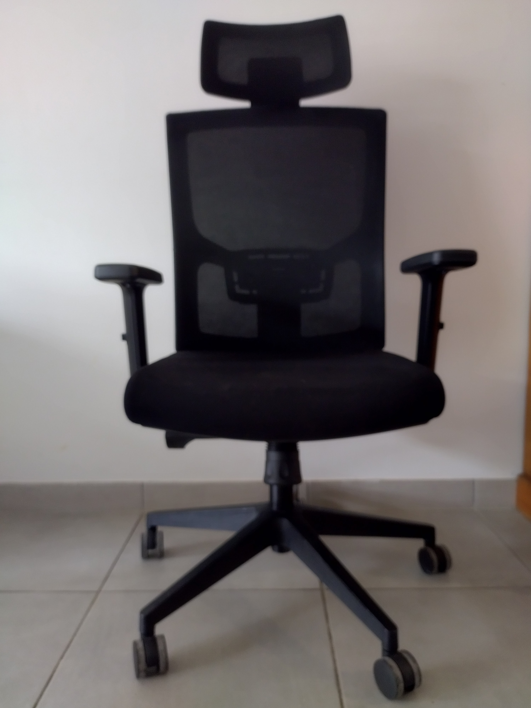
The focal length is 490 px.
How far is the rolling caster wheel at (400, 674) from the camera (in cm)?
72.8
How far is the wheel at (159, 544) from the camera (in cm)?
111.7
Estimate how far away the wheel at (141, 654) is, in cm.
77.3
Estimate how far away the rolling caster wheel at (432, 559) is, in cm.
104.2
